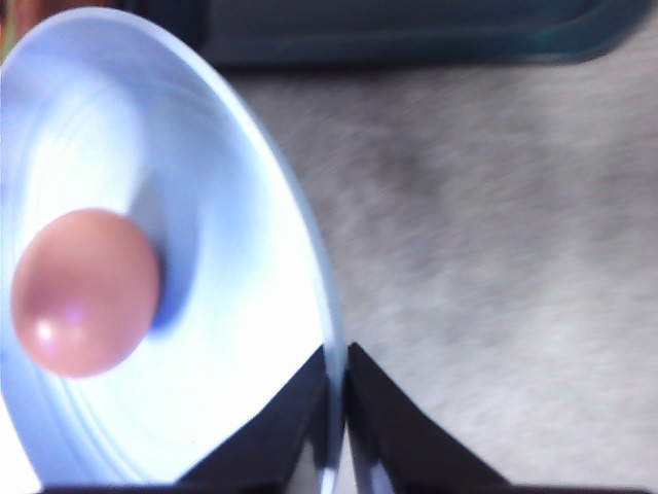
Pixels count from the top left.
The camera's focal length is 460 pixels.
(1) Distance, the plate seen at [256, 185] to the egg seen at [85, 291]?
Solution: Estimated: 2.6 inches.
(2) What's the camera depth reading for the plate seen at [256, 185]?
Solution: Maybe 5.3 inches.
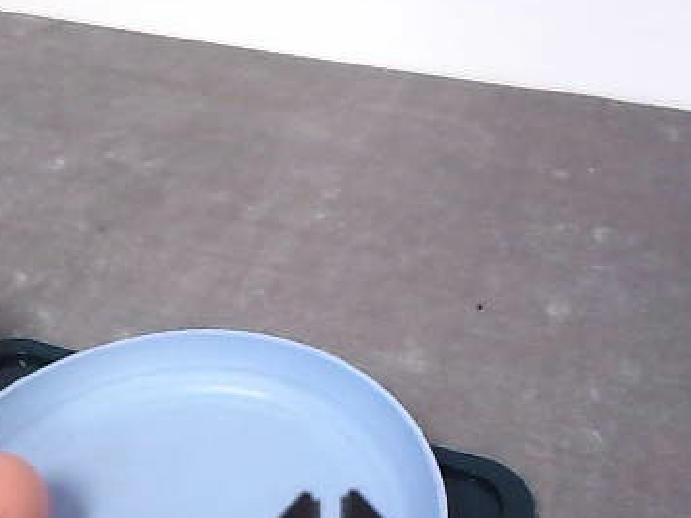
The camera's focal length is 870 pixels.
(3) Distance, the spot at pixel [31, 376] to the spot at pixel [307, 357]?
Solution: Estimated: 4.6 inches.
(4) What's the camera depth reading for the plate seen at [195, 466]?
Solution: Maybe 13.9 inches.
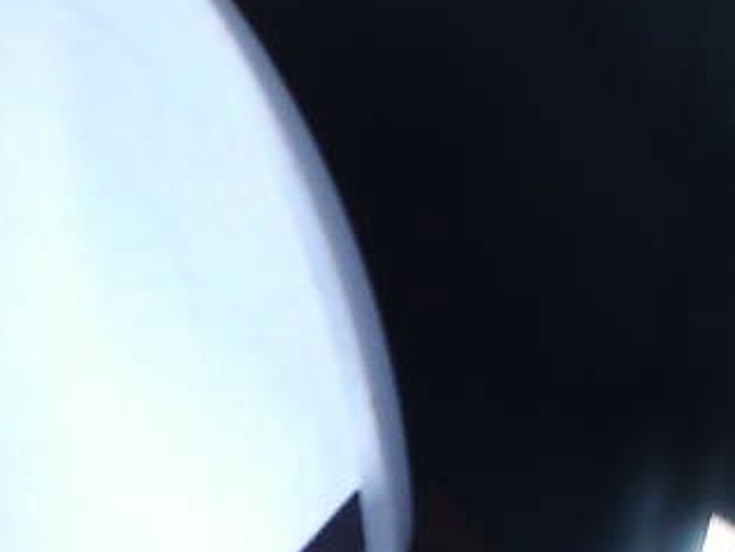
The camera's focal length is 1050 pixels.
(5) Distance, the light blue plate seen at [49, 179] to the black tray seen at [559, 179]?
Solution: Estimated: 3.0 inches.
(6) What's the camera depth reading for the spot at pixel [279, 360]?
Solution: Maybe 5.3 inches.
